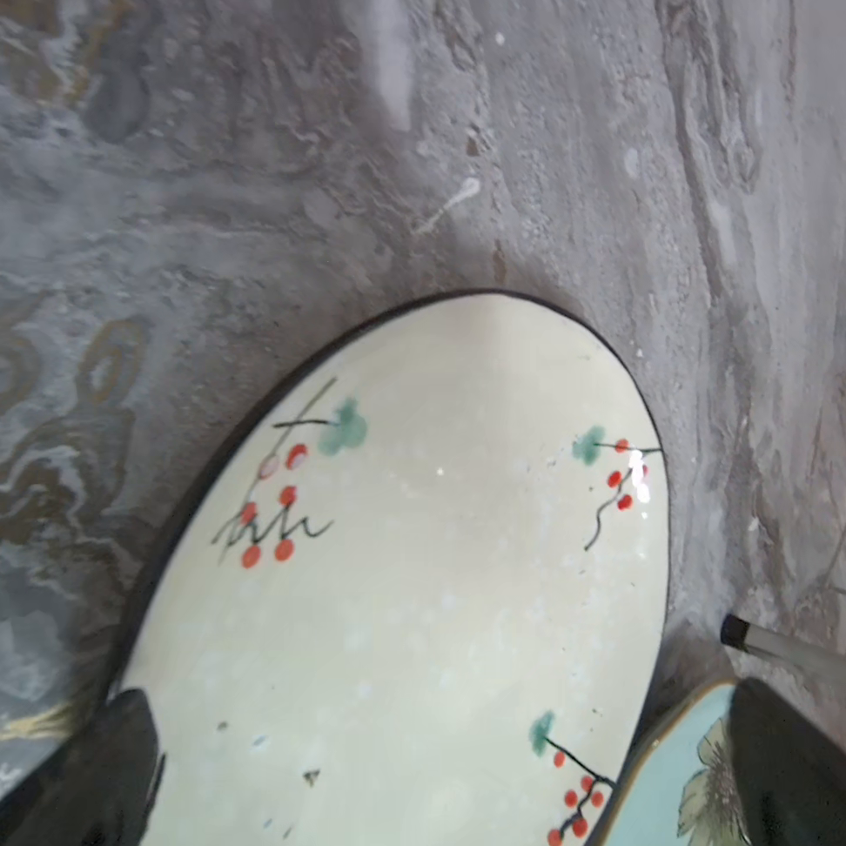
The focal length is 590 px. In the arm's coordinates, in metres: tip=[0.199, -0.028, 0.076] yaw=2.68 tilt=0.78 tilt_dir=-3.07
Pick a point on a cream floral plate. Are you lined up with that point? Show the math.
Cream floral plate: pixel (414, 585)
Going straight down, the gripper lands at: (288, 587)
Error right in the picture ≈ 0.039 m
Error up in the picture ≈ -0.012 m
Picture right, in the arm's axes = (cos(yaw), sin(yaw)) = (cos(2.68), sin(2.68)) = (-0.895, 0.445)
Picture up, in the arm's axes = (-sin(yaw), cos(yaw)) = (-0.445, -0.895)
Move = error right × picture right + error up × picture up = 0.039 × (-0.895, 0.445) + (-0.012) × (-0.445, -0.895) = (-0.030, 0.028) m
New position = tip + move = (0.199, -0.028) + (-0.030, 0.028) = (0.169, 0.000) m
Distance to move = √((-0.030)² + 0.028²) = 0.041 m
Lined up (within 0.02 m)? 0.041 ≥ 0.02, so no
